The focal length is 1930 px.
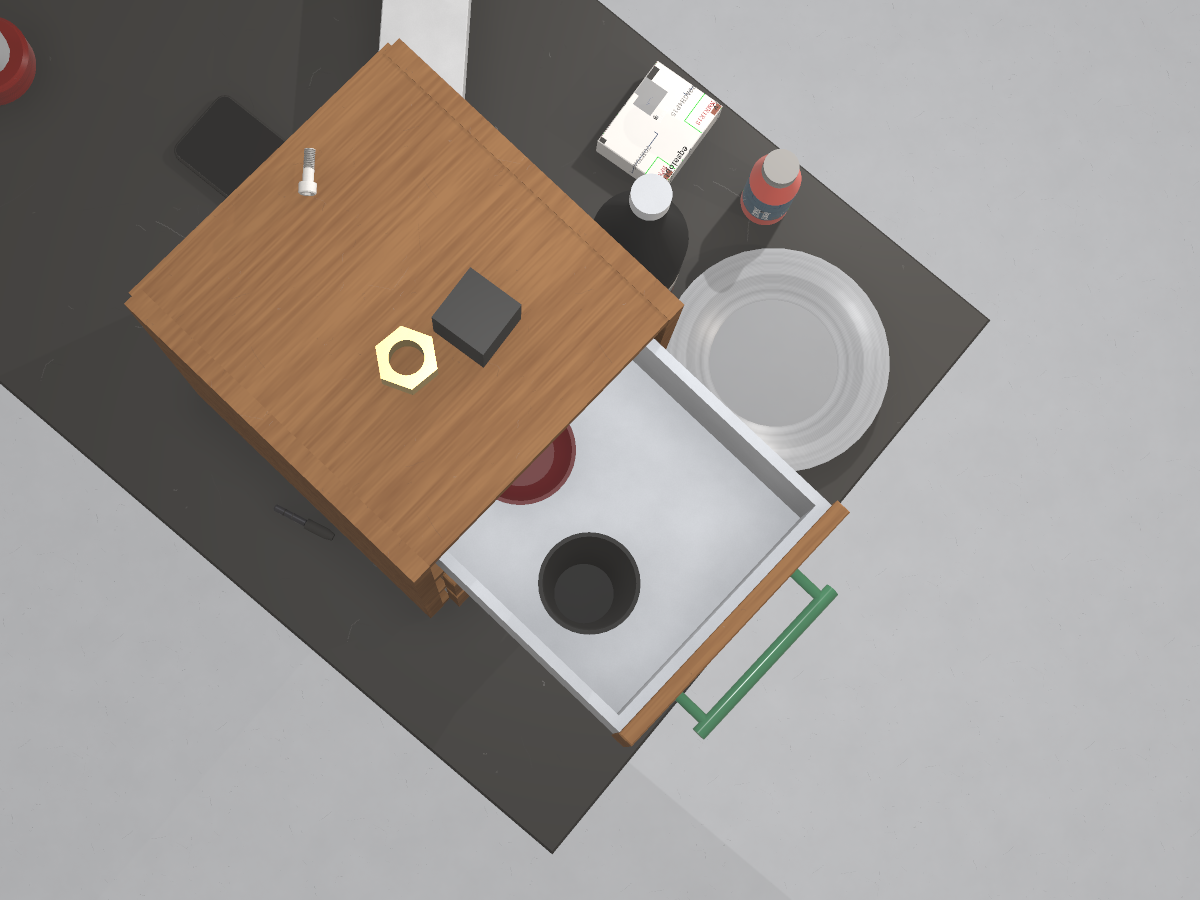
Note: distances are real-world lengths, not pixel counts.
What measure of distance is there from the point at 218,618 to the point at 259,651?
6.8 centimetres

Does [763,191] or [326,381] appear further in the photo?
[763,191]

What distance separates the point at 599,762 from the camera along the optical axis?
1.612 meters

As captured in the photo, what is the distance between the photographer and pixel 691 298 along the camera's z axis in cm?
166.1

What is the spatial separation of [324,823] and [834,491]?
3.439 feet

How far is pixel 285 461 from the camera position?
1334mm

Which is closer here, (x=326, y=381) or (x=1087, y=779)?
(x=326, y=381)

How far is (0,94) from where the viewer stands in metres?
1.647

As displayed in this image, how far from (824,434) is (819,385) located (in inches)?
1.78

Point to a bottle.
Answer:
[771, 187]

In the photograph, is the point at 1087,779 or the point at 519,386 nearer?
the point at 519,386

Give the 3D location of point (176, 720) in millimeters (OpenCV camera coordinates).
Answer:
(-537, 343, 2449)

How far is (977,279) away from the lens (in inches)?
102.19

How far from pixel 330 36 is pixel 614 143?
270 mm

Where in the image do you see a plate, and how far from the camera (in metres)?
(786, 350), 1.672 metres

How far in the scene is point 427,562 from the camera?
1.296 meters

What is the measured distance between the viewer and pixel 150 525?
248.6 cm

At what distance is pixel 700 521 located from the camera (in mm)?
1415

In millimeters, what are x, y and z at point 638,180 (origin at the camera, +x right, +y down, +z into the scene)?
(28, -193, 1380)
